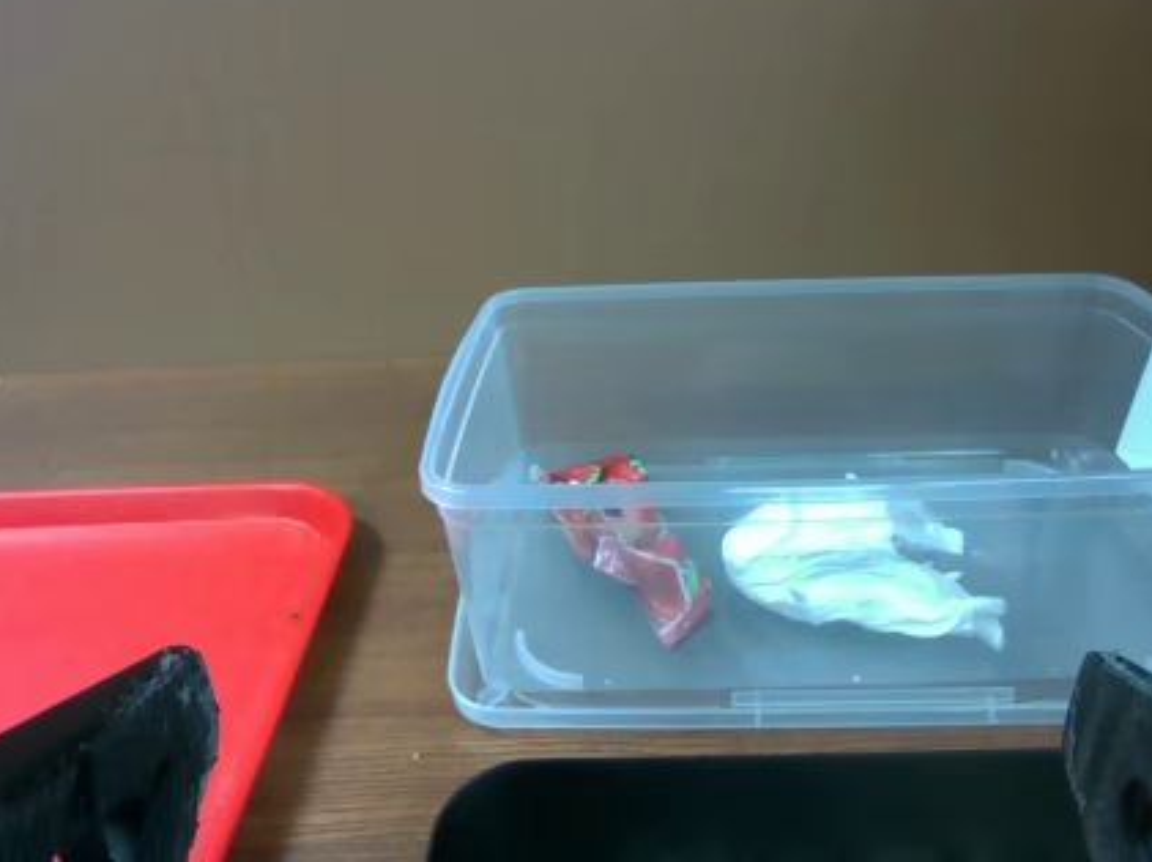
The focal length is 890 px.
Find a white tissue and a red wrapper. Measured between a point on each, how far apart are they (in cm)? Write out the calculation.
White tissue: at (816, 562), depth: about 30.6 cm
Red wrapper: at (622, 537), depth: about 29.4 cm
Difference across the image: about 6.8 cm
Depth difference = 30.6 - 29.4 = 1.2 cm
Straight-line distance = sqrt(difference across the image^2 + depth difference^2) = sqrt(6.8^2 + 1.2^2) = 6.9 cm
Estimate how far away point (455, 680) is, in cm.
33.9
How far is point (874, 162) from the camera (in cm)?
58.4
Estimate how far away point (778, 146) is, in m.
0.577
